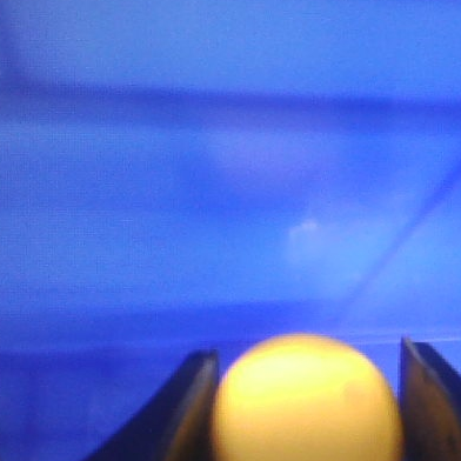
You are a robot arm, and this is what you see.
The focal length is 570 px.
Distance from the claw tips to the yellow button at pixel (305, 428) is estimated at 0.5 inches.
